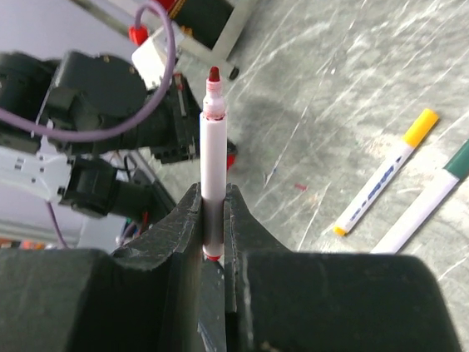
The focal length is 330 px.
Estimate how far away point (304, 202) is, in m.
0.325
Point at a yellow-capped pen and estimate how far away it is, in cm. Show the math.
Location: (426, 121)
Endpoints: (337, 233), (433, 111)
Size in pixels = √((433 - 337)² + (233 - 111)²) = 155 px
Real size ≈ 12.2 cm
Depth = focal length × real size / size in pixels = 330 × 12.2 / 155 = 26.0 cm
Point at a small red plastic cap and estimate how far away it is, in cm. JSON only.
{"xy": [138, 36], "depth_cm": 38.3}
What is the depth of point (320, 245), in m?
0.294
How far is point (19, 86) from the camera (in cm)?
28.1
